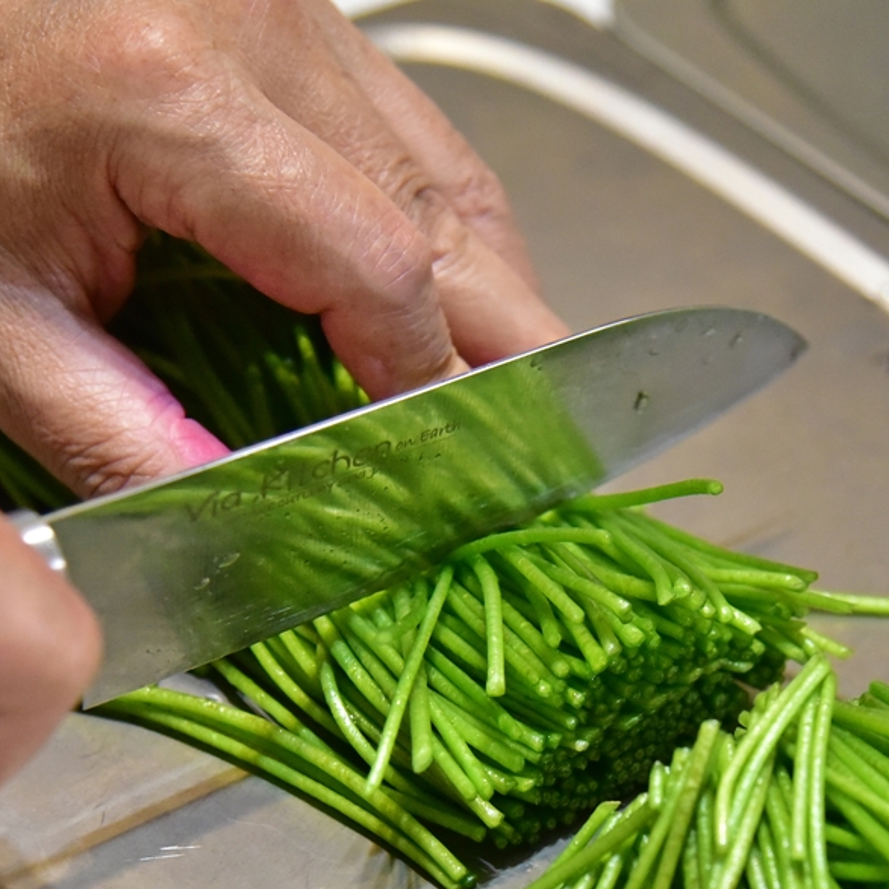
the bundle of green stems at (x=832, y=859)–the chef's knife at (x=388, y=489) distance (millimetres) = 120
